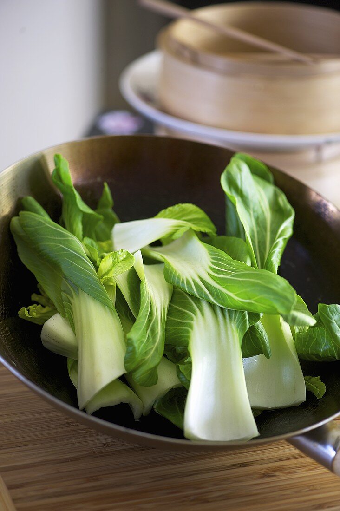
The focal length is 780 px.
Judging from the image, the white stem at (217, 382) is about 0.09 meters long.
